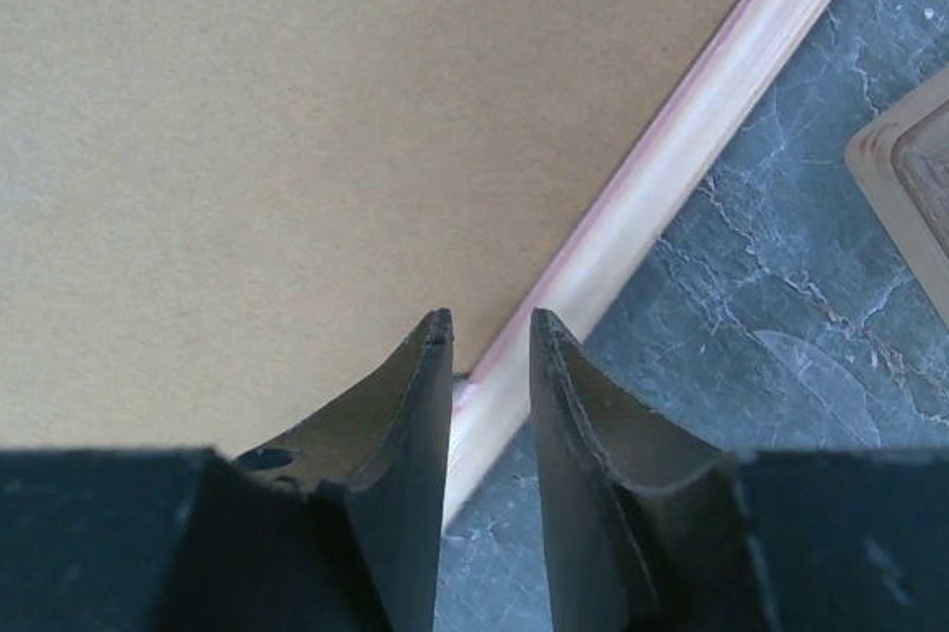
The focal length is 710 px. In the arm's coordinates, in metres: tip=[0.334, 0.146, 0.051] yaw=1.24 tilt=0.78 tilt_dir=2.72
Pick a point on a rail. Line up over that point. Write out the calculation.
Rail: pixel (722, 95)
Going straight down, the gripper lands at: (481, 293)
Gap right in the image ~ 0.060 m
Gap up in the image ~ 0.050 m
Image right, in the arm's axes = (cos(yaw), sin(yaw)) = (cos(1.24), sin(1.24)) = (0.325, 0.946)
Image up, in the arm's axes = (-sin(yaw), cos(yaw)) = (-0.946, 0.325)
Move = gap right * image right + gap up * image up = 0.060 * (0.325, 0.946) + 0.050 * (-0.946, 0.325) = (-0.028, 0.073) m
Goal = tip + move = (0.334, 0.146) + (-0.028, 0.073) = (0.306, 0.219) m
Length of the move = sqrt((-0.028)**2 + 0.073**2) = 0.078 m
Lined up to begin with (within 0.02 m)? 0.078 >= 0.02, so no
